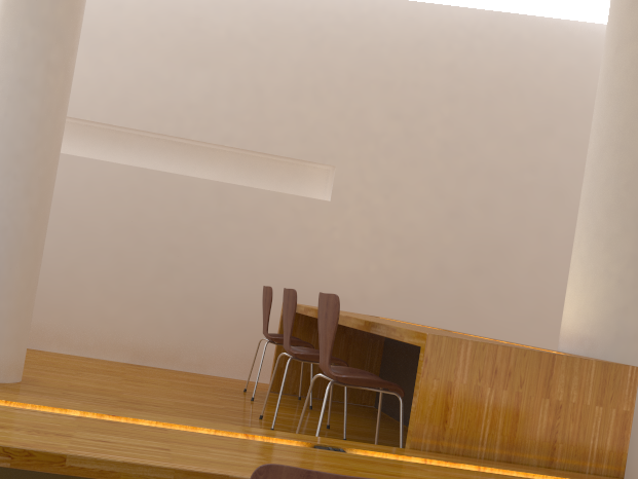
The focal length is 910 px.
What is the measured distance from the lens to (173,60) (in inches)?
256

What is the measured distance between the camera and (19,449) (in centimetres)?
199

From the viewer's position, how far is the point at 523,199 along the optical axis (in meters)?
6.96

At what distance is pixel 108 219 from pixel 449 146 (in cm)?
256

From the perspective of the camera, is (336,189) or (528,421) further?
(336,189)

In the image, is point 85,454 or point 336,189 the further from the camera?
point 336,189

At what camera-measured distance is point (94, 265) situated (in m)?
6.34

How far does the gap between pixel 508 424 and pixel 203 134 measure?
13.2 ft

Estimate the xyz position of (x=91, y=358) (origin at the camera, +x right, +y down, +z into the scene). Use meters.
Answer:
(-1.59, 0.83, 6.30)

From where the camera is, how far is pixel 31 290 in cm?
456

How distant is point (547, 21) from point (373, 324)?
4189mm

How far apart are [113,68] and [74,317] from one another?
177 cm

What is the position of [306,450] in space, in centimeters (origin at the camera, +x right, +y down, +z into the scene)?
(-4, 60, 258)

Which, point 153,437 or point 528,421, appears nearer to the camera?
point 153,437

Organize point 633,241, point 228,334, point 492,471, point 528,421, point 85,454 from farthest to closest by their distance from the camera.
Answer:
point 228,334
point 633,241
point 528,421
point 492,471
point 85,454

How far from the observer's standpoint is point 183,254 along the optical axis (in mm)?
6462

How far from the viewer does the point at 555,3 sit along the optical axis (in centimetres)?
719

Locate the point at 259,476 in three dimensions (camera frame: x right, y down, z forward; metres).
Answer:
(-0.12, 0.47, 1.81)

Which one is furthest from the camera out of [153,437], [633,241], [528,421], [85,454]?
[633,241]

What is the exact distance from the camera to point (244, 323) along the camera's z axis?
21.4 ft

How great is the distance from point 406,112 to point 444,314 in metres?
1.52

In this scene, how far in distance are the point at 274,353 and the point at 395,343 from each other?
2.65ft

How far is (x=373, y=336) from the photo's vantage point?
6173mm
